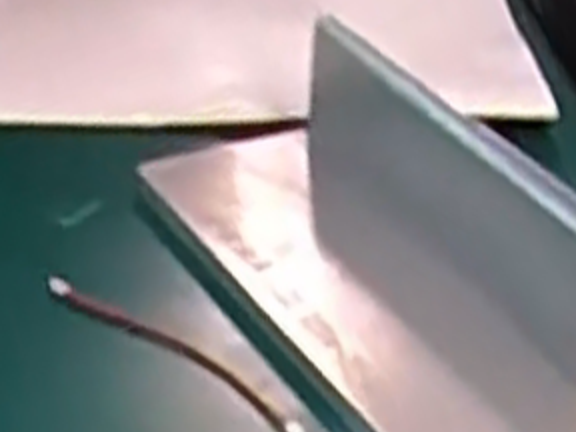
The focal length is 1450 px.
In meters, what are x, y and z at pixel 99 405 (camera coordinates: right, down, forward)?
(-0.057, 0.057, 0.444)

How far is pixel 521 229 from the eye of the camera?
46.4 cm

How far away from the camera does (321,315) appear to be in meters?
0.463

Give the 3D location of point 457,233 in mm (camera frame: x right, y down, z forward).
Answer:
(56, 6, 482)

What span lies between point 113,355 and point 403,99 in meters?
0.133

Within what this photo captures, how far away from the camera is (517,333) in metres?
0.450

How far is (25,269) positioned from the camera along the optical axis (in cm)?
49.3

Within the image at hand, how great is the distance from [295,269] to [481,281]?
6.2cm

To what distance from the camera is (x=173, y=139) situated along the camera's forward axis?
56.3 centimetres

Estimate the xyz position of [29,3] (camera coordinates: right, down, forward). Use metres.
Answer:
(-0.109, -0.090, 0.634)

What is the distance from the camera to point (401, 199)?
1.643ft

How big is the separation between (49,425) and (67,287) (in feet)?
0.174

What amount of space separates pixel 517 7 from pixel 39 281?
0.317 metres

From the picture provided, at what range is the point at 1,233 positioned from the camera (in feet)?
1.682

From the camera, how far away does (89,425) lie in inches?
17.23

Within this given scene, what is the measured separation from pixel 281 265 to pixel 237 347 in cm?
3.7

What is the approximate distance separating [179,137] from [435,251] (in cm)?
12.6

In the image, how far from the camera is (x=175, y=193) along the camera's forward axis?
0.529m
